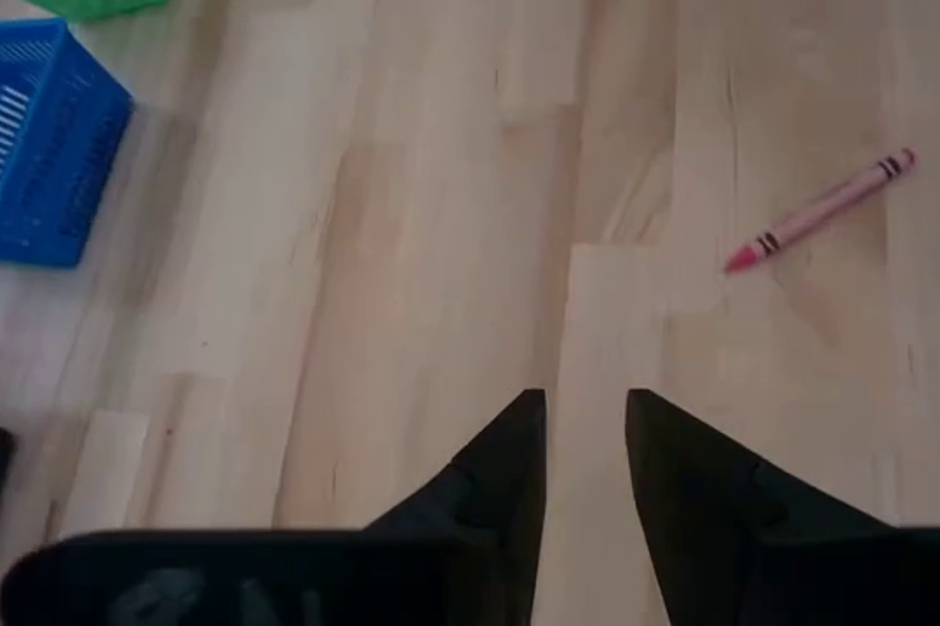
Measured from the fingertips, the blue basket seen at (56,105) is 393 millimetres away.
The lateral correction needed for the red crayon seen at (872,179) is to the right.
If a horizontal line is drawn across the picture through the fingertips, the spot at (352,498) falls below it.
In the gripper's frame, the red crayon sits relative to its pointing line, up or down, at 29 millimetres up.
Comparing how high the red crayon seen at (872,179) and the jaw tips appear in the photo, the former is higher.
